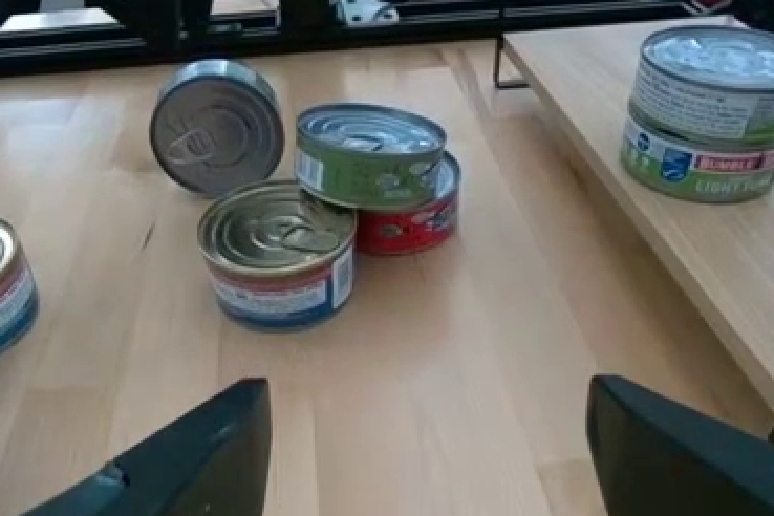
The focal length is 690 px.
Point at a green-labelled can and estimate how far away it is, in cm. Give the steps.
Position in the image: (372, 145)
Endpoints: (298, 150), (438, 163)
Size in the image = sqrt((438 - 298)^2 + (163 - 150)^2) = 141 px
Actual size: about 7.6 cm
Distance = focal length * actual size / size in the image = 690 * 7.6 / 141 = 37.2 cm
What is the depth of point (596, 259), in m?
0.402
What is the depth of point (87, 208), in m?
0.467
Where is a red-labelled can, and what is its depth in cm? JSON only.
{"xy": [399, 231], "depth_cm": 39.7}
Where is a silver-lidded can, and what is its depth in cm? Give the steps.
Position in the image: (219, 135)
Endpoints: (151, 147), (277, 105)
Size in the image = sqrt((277 - 151)^2 + (147 - 105)^2) = 133 px
Actual size: about 8.5 cm
Distance = focal length * actual size / size in the image = 690 * 8.5 / 133 = 44.1 cm
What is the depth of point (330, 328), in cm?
36.5
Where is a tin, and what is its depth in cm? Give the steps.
Position in the image: (273, 235)
Endpoints: (204, 254), (351, 254)
Size in the image = 351 - 204 = 147 px
Actual size: about 7.5 cm
Distance = focal length * actual size / size in the image = 690 * 7.5 / 147 = 35.2 cm
